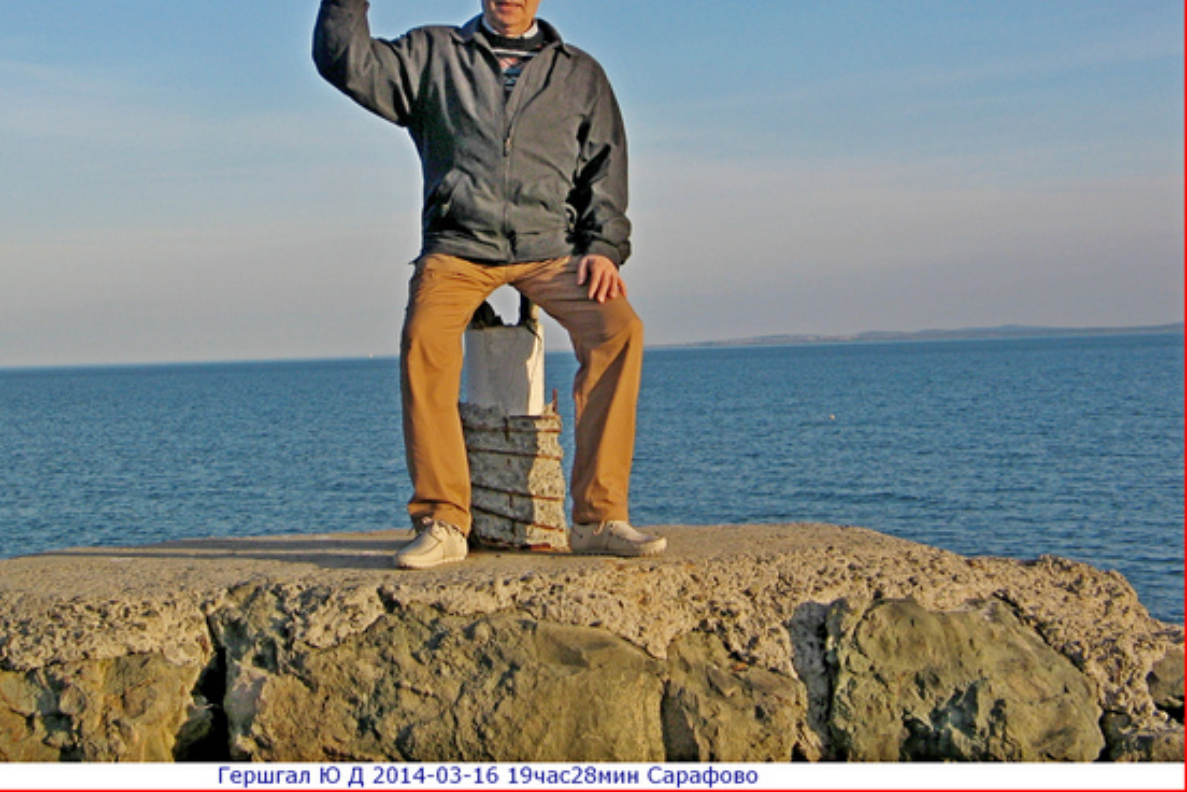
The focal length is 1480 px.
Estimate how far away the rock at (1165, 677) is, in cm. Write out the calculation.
Edge pixels: (1179, 642), (1179, 721)
Actual span ≈ 33.6 cm
Apparent span = 721 − 642 = 79 px
Depth = focal length × actual span ÷ apparent span = 1480 × 33.6 ÷ 79 = 629.5 cm
